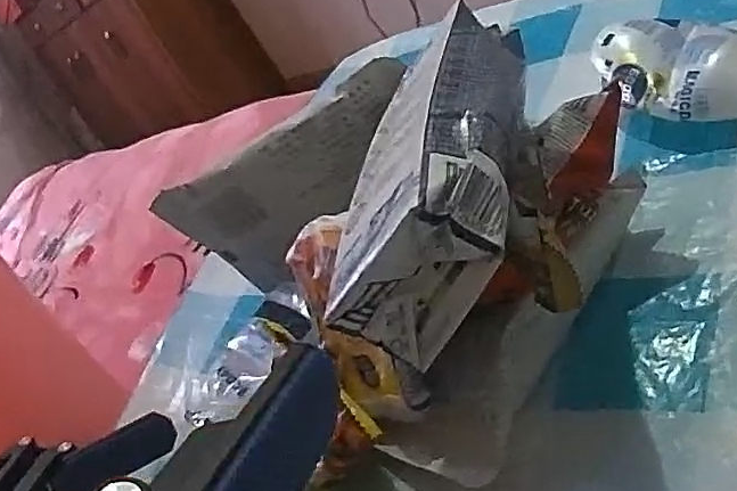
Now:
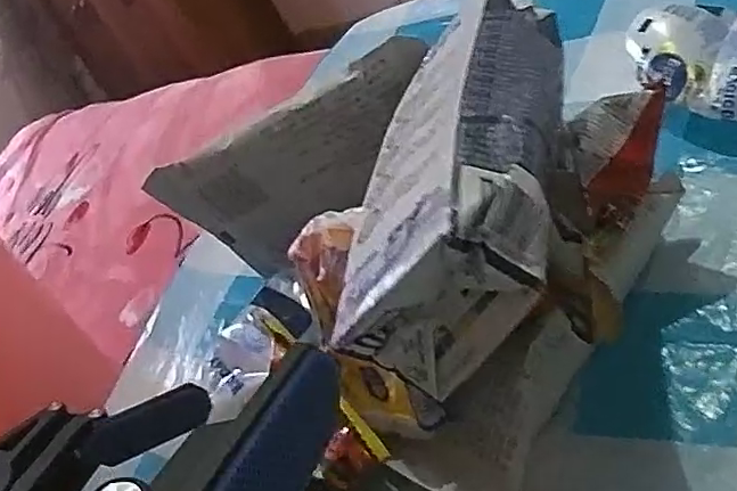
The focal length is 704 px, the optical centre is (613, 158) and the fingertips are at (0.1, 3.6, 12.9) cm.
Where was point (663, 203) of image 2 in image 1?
[626, 197]
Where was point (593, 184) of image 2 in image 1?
[557, 178]
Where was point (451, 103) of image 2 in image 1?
[423, 104]
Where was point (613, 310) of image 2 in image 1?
[575, 283]
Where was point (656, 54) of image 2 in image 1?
[618, 65]
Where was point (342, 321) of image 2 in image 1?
[331, 301]
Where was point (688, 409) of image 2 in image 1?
[654, 380]
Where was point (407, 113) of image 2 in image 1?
[388, 123]
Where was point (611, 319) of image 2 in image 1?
[572, 290]
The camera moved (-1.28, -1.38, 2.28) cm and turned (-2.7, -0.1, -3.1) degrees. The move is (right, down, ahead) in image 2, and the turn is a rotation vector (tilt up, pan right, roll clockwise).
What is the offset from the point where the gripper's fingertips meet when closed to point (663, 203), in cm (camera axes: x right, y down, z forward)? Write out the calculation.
In image 1: (626, 197)
Lens distortion: small
Corrected for the turn = (626, 197) rotated by (2.7, 0.1, 3.1) degrees = (626, 164)
Shift in y = 164 - 203 = -39 px
Pixels from centre = 164 - 158 = 6 px
Depth = (focal length × move down - pixels from centre × move ahead) / shift = (704 × (-1.38) - 6 × 2.28) / (-39) = (-971.52 - 13.68) / (-39) = -985.2 / (-39) = 25.3 cm
Right of the camera = (x - centre x) × depth / focal length = (663 - 613) × 25.3 / 704 = 1.8 cm
Down from the camera = (y - centre y) × depth / focal length = (203 - 158) × 25.3 / 704 = 1.6 cm
From the fingertips = (right, down, depth) - fingertips = (1.8, 1.6, 25.3) - (0.1, 3.6, 12.9) = (1.7, -2.0, 12.4) cm
Between the fingers? no
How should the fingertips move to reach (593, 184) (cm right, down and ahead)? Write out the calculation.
In image 1: (557, 178)
Lens distortion: small
Corrected for the turn = (557, 178) rotated by (2.7, 0.1, 3.1) degrees = (558, 142)
Shift in y = 142 - 184 = -42 px
Pixels from centre = 142 - 158 = -16 px
Depth = (focal length × move down - pixels from centre × move ahead) / shift = (704 × (-1.38) - (-16) × 2.28) / (-42) = (-971.52 - (-36.48)) / (-42) = -935.04 / (-42) = 22.3 cm
Right of the camera = (x - centre x) × depth / focal length = (593 - 613) × 22.3 / 704 = -0.6 cm
Down from the camera = (y - centre y) × depth / focal length = (184 - 158) × 22.3 / 704 = 0.8 cm
From the fingertips = (right, down, depth) - fingertips = (-0.6, 0.8, 22.3) - (0.1, 3.6, 12.9) = (-0.7, -2.8, 9.4) cm
Between the fingers? no
